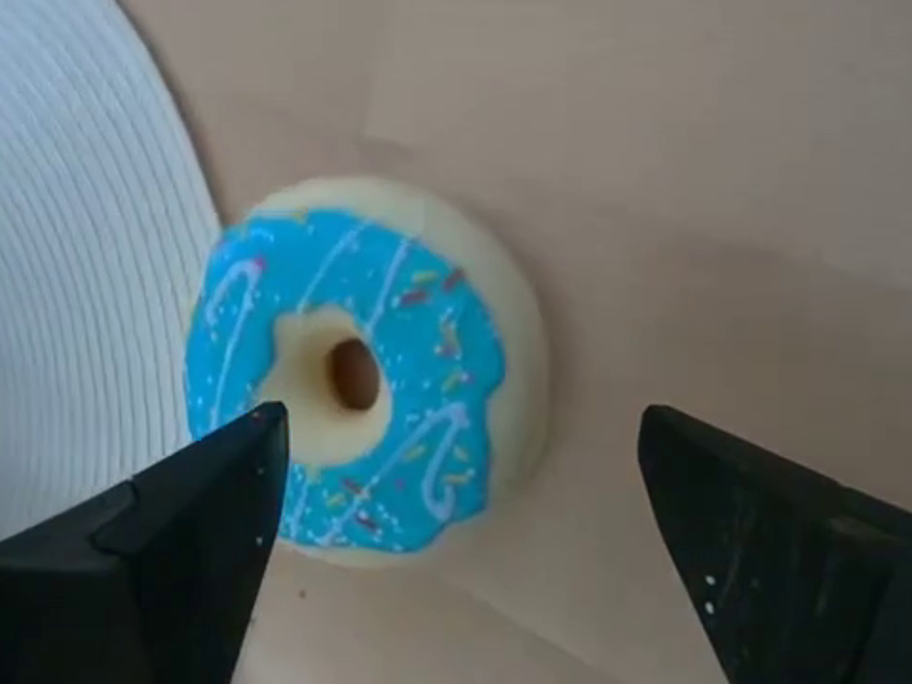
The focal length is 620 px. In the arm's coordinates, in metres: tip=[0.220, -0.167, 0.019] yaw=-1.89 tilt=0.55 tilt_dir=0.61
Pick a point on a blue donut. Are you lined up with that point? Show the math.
Blue donut: at (358, 396)
Going straight down, the gripper lands at: (476, 443)
Gap right in the image ≈ -0.033 m
Gap up in the image ≈ 0.005 m
Image right, in the arm's axes = (cos(yaw), sin(yaw)) = (cos(-1.89), sin(-1.89)) = (-0.314, -0.949)
Image up, in the arm's axes = (-sin(yaw), cos(yaw)) = (0.949, -0.314)
Move = gap right · image right + gap up · image up = -0.033 · (-0.314, -0.949) + 0.005 · (0.949, -0.314) = (0.015, 0.030) m
Target = tip + move = (0.220, -0.167) + (0.015, 0.030) = (0.235, -0.137) m
Distance to move = √(0.015² + 0.030²) = 0.034 m
Lined up (within 0.02 m)? 0.034 ≥ 0.02, so no
